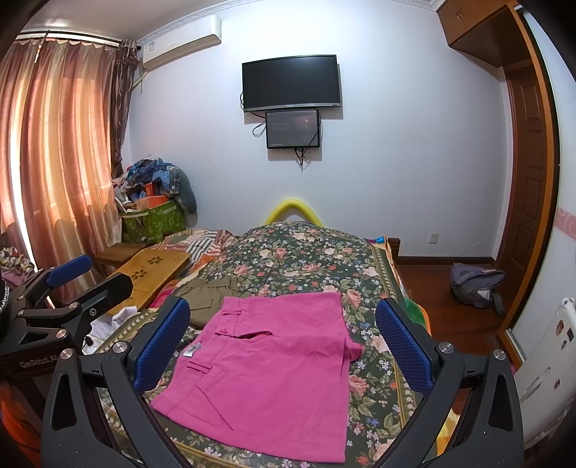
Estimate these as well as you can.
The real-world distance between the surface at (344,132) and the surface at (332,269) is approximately 1.22 m.
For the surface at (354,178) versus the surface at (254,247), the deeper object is the surface at (354,178).
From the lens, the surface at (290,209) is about 1.77 m away.
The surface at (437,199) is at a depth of 1.50 m.
